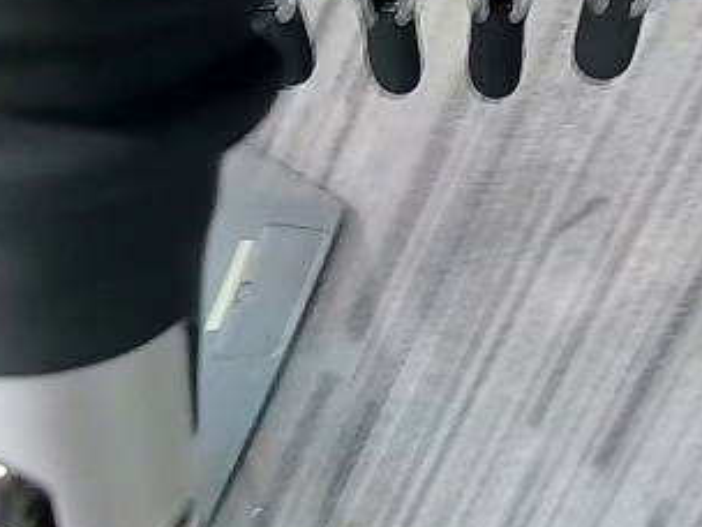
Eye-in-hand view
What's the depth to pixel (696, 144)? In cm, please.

The depth is 55.7cm.

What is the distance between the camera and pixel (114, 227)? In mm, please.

About 64mm.

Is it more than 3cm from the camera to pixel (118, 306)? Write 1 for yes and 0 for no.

1

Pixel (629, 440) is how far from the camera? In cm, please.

That's 58.6cm.

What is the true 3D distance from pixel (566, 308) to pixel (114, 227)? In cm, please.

roughly 59.0cm

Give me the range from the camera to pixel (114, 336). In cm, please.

The camera is 6.9cm from pixel (114, 336).

